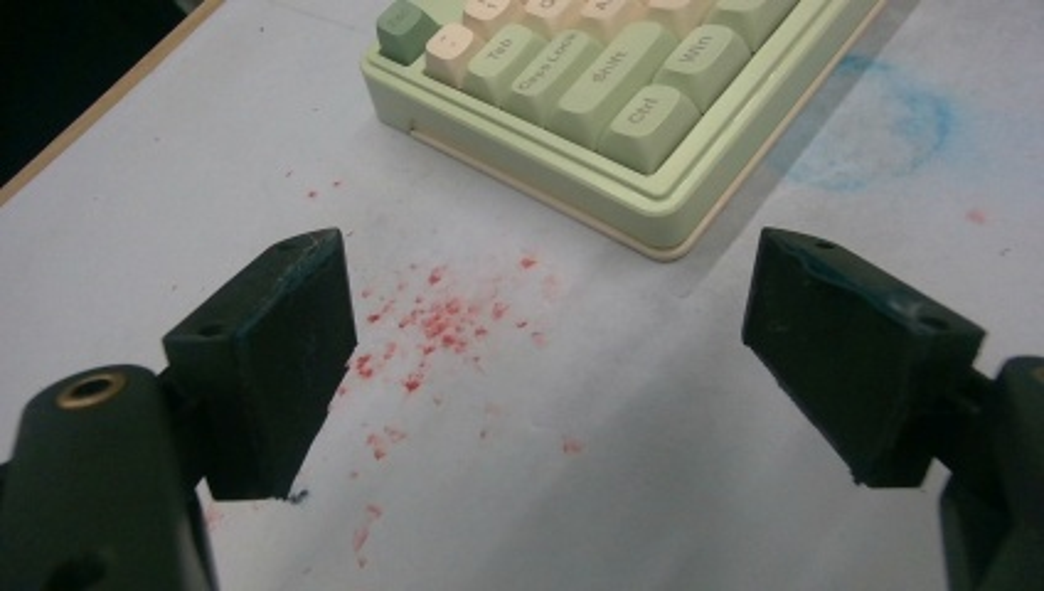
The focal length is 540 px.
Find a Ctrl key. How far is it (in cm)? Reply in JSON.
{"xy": [658, 116], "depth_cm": 13.5}
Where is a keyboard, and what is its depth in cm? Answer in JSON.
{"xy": [619, 104], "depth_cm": 14.5}
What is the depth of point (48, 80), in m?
1.29
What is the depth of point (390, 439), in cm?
15.1
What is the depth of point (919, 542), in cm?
10.0
